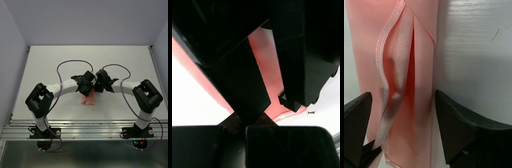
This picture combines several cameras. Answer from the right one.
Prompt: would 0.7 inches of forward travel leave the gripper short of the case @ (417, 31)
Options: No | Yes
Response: Yes

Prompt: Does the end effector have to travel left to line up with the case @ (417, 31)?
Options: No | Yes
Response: No

